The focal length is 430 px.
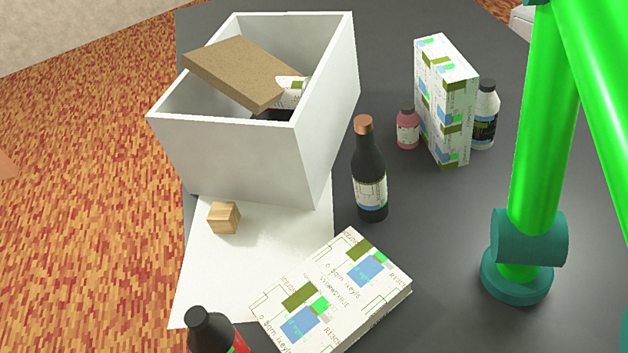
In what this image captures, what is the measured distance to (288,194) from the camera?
0.858 meters

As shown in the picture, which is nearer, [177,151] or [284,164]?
[284,164]

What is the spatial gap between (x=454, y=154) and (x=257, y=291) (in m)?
0.464

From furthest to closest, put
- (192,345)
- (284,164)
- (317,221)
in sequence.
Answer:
1. (317,221)
2. (284,164)
3. (192,345)

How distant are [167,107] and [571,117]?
68.8cm

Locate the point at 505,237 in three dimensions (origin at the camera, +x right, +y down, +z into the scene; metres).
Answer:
(0.265, 0.084, 0.592)

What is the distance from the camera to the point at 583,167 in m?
0.832

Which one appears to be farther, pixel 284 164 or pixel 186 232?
pixel 186 232

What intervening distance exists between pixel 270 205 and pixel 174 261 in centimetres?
108.8

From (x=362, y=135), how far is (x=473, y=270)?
297 mm

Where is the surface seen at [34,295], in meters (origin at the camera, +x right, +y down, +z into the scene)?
(-1.171, 0.499, 1.829)

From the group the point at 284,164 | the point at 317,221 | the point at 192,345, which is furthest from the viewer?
the point at 317,221

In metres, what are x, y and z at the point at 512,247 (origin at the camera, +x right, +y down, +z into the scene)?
(0.275, 0.098, 0.591)

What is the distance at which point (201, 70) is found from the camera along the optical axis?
79.5cm

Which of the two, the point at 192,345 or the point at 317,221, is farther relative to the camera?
the point at 317,221

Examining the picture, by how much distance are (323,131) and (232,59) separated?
9.00 inches

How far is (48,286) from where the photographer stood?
6.070 feet

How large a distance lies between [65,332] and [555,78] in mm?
1859

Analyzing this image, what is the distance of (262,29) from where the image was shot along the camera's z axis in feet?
3.463

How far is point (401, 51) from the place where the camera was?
122.3cm

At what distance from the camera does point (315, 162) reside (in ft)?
2.752

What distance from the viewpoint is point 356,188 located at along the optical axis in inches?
30.52

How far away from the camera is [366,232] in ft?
2.670
